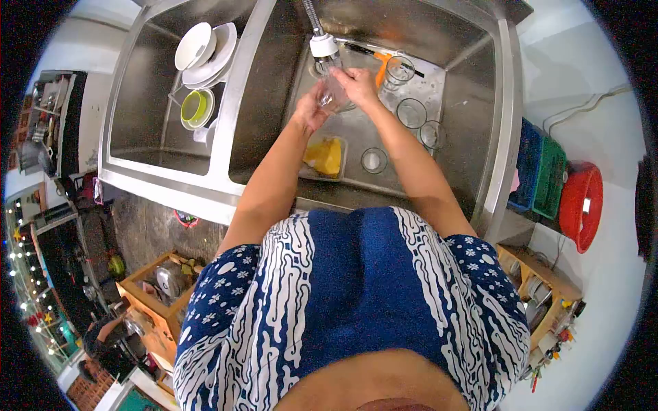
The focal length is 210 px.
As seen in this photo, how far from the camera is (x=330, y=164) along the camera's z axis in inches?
21.95

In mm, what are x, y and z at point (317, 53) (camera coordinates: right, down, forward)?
(-19, -279, 305)

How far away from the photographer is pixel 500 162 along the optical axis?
317mm

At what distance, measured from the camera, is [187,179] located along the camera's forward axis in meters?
0.379

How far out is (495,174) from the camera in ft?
1.075

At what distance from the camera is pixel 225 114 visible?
1.141ft

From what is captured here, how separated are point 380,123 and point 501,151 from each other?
0.265 metres

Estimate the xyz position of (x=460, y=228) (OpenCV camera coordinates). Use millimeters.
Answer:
(183, 28, 251)

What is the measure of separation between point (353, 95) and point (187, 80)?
595mm

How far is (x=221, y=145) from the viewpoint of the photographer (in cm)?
36.4

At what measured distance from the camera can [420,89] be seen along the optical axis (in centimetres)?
55.7

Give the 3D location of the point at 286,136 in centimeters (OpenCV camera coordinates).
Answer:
(-7.7, -13.3, 36.9)

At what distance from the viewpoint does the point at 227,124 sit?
1.157 feet

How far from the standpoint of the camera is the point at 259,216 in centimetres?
30.5
